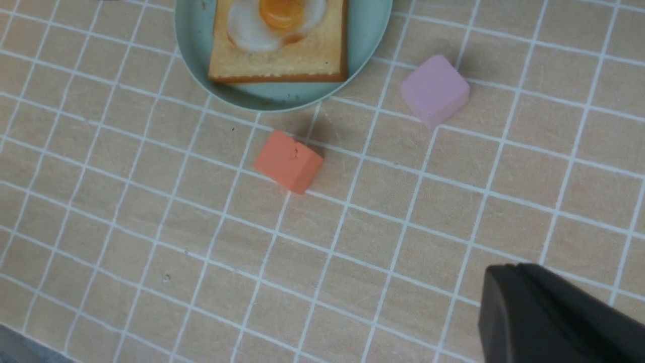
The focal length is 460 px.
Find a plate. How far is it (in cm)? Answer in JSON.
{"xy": [265, 97], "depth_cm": 38.5}
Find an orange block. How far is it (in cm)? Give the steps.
Position in the image: (287, 162)
Edges: (263, 147), (313, 177)
Apparent size = √((313 - 263)² + (177 - 147)²) = 58 px
Real size ≈ 4.6 cm
Depth = focal length · real size / apparent size = 460 · 4.6 / 58 = 36.5 cm
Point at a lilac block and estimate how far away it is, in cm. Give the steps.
Position in the image: (435, 89)
Edges: (416, 69), (453, 113)
Apparent size = √((453 - 416)² + (113 - 69)²) = 57 px
Real size ≈ 4.2 cm
Depth = focal length · real size / apparent size = 460 · 4.2 / 57 = 33.9 cm
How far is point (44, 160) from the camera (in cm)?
42.9
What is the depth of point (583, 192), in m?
0.321
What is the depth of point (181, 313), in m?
0.377
